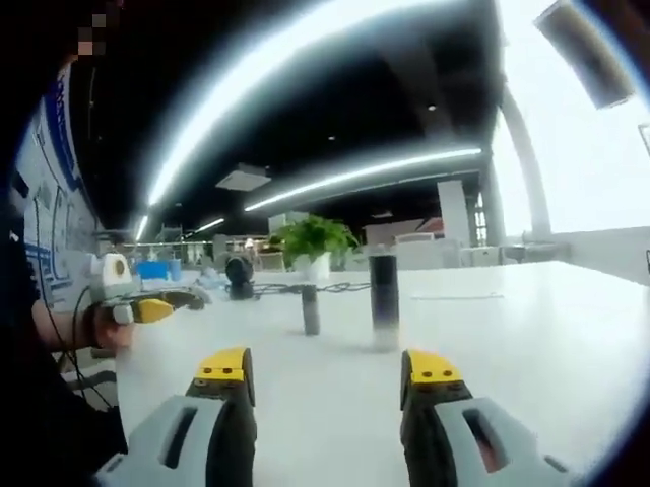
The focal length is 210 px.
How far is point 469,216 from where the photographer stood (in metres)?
4.488

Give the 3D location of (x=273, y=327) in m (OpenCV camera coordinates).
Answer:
(-0.115, 0.144, 0.375)

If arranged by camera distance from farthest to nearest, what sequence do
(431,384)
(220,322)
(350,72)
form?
(350,72) > (220,322) > (431,384)

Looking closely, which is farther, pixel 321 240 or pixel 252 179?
pixel 252 179

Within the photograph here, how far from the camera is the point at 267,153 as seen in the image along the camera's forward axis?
3.354 metres

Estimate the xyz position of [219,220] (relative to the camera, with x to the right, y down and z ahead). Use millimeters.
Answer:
(-3090, -802, 5162)

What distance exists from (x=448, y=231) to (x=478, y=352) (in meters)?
5.161

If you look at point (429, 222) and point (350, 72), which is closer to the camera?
point (350, 72)

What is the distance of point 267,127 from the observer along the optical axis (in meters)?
2.668

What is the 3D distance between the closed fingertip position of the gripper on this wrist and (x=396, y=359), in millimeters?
134

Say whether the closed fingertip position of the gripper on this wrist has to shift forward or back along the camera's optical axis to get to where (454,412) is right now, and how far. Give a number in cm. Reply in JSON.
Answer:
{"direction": "back", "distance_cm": 8.0}

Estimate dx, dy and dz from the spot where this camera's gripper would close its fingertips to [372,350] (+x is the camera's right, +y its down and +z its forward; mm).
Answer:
(37, 75, 129)

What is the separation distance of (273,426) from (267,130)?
11.114ft

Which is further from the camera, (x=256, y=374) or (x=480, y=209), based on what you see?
(x=480, y=209)

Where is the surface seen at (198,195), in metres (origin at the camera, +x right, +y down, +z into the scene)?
(-3.274, -1.327, 4.299)

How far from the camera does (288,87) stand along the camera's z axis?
195.3cm

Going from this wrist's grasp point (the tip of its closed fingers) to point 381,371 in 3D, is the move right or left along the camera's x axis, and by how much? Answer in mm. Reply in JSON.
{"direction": "right", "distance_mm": 38}

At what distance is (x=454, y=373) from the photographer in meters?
0.070

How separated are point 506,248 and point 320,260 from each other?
2.146 m

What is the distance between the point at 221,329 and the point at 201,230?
586.6cm

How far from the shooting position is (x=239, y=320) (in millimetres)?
417

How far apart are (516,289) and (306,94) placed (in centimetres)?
277.9

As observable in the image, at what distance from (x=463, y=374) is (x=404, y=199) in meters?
5.588

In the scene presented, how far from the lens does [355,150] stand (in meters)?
3.548

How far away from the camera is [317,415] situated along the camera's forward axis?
0.136 metres

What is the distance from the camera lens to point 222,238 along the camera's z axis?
16.877ft

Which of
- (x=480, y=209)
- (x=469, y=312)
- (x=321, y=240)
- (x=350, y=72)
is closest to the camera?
(x=469, y=312)
